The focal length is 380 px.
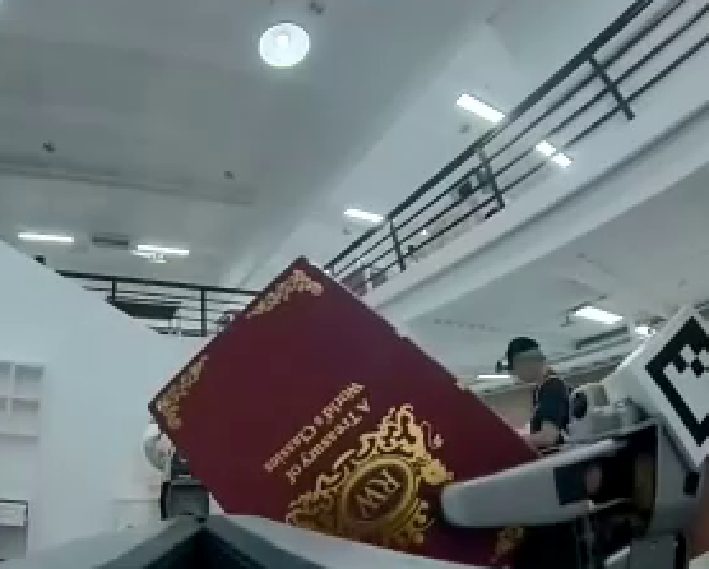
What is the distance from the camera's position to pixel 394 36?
16.038 feet

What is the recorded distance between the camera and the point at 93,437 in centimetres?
265.1

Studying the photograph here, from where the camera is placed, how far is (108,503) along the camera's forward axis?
2.545 m

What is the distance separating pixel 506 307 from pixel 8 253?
541.6 cm

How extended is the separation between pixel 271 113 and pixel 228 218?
8.769 ft

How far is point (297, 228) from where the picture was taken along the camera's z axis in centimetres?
777.9

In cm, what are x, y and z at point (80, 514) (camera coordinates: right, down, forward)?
(-218.6, 201.1, 233.4)

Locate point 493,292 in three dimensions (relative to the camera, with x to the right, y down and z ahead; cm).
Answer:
(140.9, 6.3, 413.6)

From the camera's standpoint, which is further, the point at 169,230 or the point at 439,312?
the point at 169,230

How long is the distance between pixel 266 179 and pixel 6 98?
4579 mm

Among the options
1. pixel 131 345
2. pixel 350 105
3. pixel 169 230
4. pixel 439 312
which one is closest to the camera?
pixel 131 345

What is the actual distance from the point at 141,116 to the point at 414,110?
4.117 metres

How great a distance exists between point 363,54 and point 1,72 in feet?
16.277

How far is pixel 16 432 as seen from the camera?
2157 mm

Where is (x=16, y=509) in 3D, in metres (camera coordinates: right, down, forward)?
(-2.215, 1.605, 1.671)

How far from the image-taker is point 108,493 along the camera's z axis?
101.61 inches

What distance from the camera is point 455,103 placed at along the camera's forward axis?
6023 mm

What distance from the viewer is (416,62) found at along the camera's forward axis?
17.402 ft

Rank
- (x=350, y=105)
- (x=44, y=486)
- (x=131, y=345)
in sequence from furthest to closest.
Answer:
(x=350, y=105)
(x=131, y=345)
(x=44, y=486)

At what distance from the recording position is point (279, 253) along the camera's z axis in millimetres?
8802

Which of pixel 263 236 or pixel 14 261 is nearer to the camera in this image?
pixel 14 261

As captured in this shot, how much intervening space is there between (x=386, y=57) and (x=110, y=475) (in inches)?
236.09

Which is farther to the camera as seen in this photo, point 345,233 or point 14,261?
point 345,233
